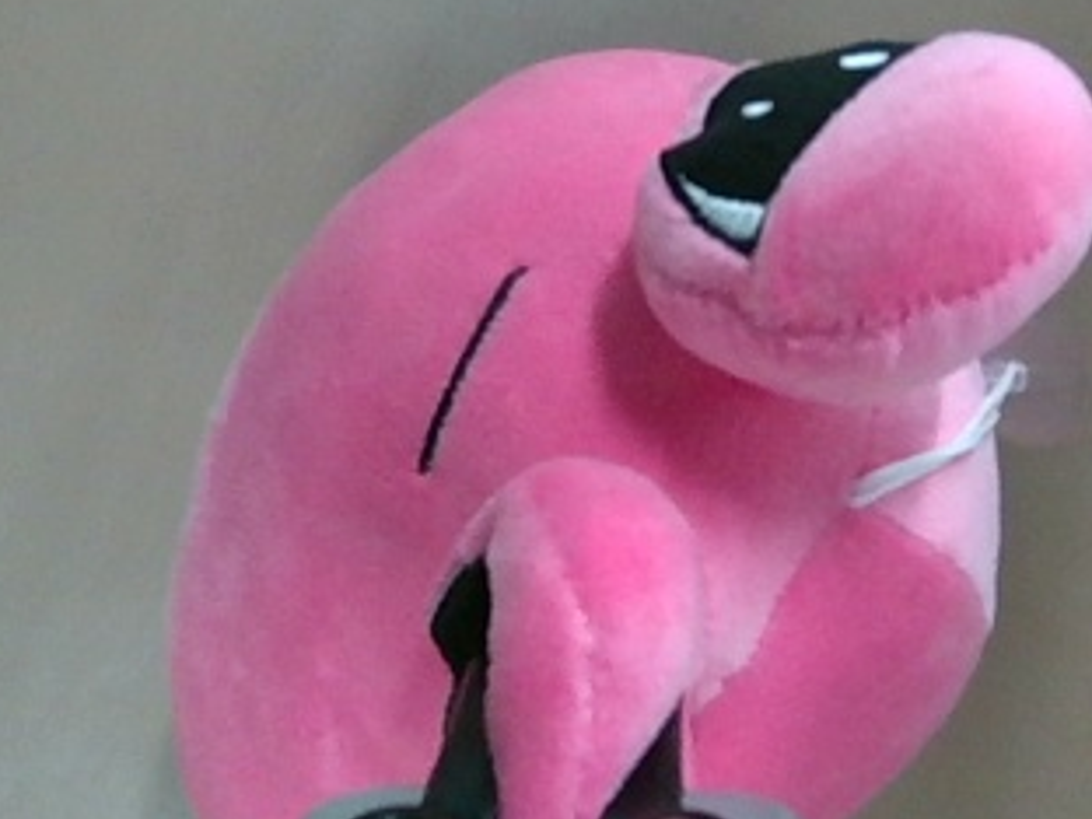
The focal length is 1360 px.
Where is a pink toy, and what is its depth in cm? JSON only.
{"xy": [635, 344], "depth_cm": 17.5}
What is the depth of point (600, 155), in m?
0.189
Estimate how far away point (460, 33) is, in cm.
40.4
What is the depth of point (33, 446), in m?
0.358
